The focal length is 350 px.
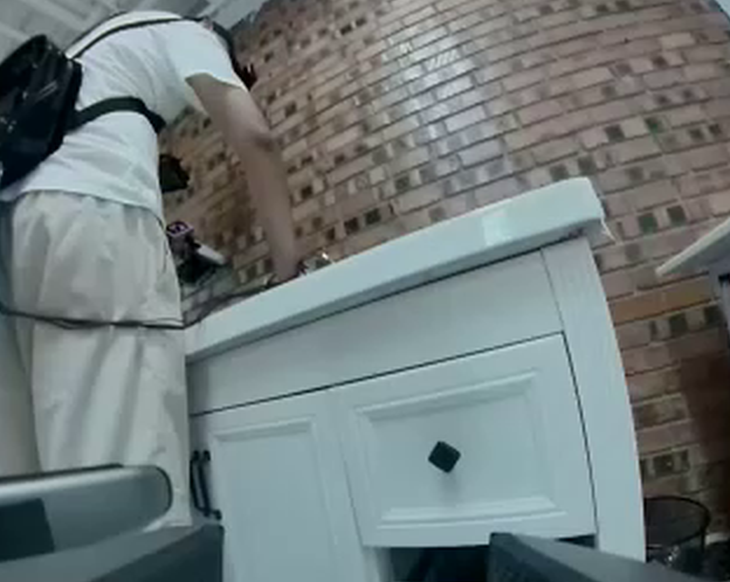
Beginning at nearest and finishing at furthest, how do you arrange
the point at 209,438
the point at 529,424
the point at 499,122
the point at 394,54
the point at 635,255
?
the point at 529,424, the point at 209,438, the point at 635,255, the point at 499,122, the point at 394,54

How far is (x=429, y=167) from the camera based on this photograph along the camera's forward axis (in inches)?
37.62

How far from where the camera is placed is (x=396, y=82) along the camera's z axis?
3.445 feet

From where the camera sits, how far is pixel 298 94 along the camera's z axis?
1.230 m

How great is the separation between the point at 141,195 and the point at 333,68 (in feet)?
3.117

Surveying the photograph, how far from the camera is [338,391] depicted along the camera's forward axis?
433mm

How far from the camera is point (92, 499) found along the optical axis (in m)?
0.088

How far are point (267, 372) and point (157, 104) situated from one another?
1.764 ft

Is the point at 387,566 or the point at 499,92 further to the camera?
the point at 499,92

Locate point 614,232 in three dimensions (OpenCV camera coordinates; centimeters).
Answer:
(56.1, -15.1, 72.7)

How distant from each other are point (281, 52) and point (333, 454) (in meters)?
1.509

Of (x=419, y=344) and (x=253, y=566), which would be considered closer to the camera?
(x=419, y=344)

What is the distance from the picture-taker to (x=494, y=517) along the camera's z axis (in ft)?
1.060

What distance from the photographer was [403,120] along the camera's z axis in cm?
101.7

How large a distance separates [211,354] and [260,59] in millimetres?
1383

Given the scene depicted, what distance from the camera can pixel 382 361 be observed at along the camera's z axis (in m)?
0.418

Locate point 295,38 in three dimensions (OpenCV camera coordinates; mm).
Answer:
(-259, -1021, 1302)

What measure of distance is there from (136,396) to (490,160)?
0.918 meters

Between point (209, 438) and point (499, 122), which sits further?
point (499, 122)

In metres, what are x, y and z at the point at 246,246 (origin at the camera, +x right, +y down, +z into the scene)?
(-0.410, -0.163, 1.213)

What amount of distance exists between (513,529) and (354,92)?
4.018 ft

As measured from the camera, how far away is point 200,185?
139.9cm

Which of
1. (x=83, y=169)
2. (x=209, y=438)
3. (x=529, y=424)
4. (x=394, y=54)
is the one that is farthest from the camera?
(x=394, y=54)
